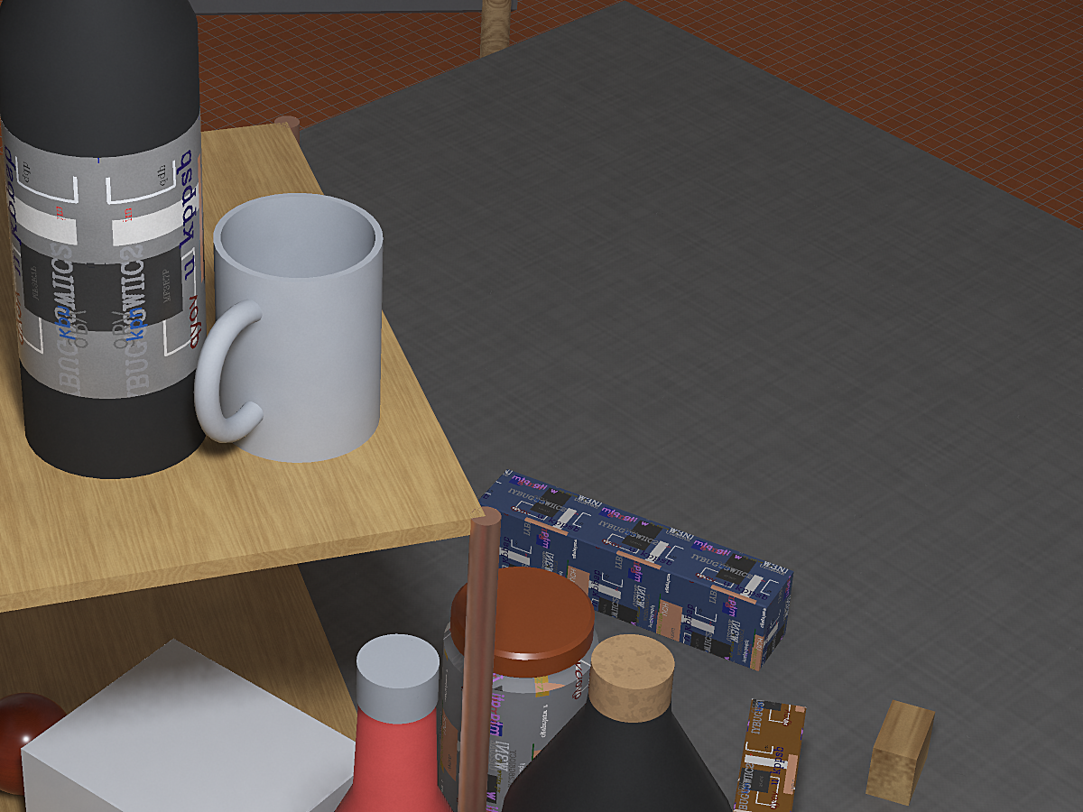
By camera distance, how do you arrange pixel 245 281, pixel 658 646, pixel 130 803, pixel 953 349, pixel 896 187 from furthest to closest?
pixel 896 187, pixel 953 349, pixel 130 803, pixel 245 281, pixel 658 646

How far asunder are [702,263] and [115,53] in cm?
83.2

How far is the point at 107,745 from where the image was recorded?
4.095 feet

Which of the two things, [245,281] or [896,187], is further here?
[896,187]

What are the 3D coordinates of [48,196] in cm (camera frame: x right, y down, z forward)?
(-18.6, -7.9, 99.7)

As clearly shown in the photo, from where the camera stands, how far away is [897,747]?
132.8cm

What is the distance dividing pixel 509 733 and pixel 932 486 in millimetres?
411

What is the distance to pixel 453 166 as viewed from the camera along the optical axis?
6.040 feet

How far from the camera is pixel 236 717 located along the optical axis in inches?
49.94

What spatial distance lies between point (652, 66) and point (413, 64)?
6.157 ft

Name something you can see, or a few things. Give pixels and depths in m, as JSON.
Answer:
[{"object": "mug", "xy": [293, 329], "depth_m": 1.047}, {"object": "block", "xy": [900, 752], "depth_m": 1.324}]

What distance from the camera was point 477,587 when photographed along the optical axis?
1.077m

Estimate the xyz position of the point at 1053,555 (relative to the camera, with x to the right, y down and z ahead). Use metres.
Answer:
(0.294, 0.086, 1.514)

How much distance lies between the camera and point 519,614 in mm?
1253

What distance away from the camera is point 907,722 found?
134.4cm

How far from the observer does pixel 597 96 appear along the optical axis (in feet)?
6.344

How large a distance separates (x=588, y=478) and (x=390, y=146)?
0.404 m

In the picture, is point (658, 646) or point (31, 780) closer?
point (658, 646)
